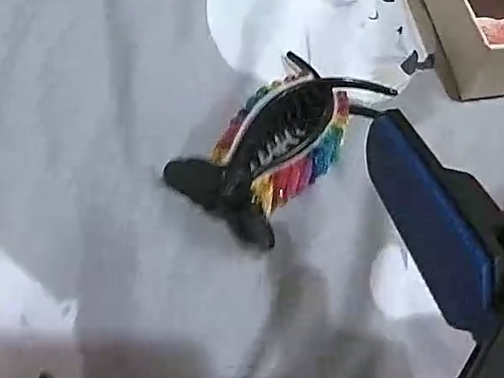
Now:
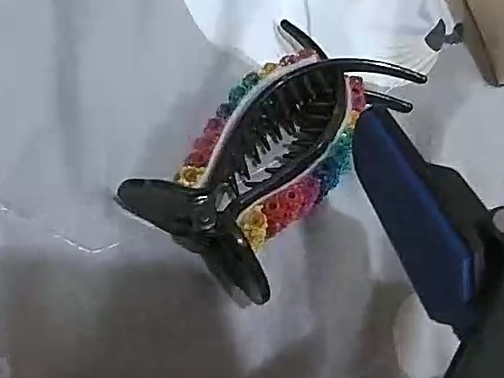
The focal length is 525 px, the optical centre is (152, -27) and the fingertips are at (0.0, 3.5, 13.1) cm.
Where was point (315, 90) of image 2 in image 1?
[310, 99]
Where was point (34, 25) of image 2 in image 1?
[94, 54]
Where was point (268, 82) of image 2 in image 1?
[275, 93]
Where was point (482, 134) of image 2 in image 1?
[448, 138]
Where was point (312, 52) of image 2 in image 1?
[309, 73]
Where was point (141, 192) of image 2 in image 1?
[181, 170]
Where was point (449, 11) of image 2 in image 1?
[423, 44]
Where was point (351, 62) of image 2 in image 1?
[339, 80]
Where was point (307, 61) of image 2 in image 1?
[305, 79]
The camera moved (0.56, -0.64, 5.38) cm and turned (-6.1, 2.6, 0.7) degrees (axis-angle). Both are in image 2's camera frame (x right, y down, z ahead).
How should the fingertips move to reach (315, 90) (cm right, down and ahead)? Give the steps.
Match in image 1: (310, 99)
Lens distortion: large, but it mostly cancels out here
With the camera's turn undone = (310, 99) rotated by (6.1, -2.6, -0.7) degrees = (283, 38)
Shift in y = 38 - 90 = -52 px
Pixels from centre = 38 - (-27) = 65 px
Depth = (focal length · move down - pixels from centre · move ahead) / shift = (525 · (-0.64) - 65 · 5.38) / (-52) = (-336 - 349.7) / (-52) = -685.7 / (-52) = 13.2 cm
Right of the camera ≈ 4.3 cm
Down from the camera ≈ 3.1 cm
Offset = (right, down, depth) - fingertips = (4.3, 3.1, 13.2) - (0.0, 3.5, 13.1) = (4.3, -0.4, 0.1) cm
Between the fingers? maybe
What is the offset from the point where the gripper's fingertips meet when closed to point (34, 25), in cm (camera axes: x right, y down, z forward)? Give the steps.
Match in image 1: (94, 54)
Lens distortion: too large to triangulate
Depth ≈ 17.6 cm
Right of the camera ≈ -4.1 cm
Down from the camera ≈ 1.8 cm
Offset = (right, down, depth) - fingertips = (-4.1, 1.8, 17.6) - (0.0, 3.5, 13.1) = (-4.1, -1.7, 4.5) cm
Between the fingers? no
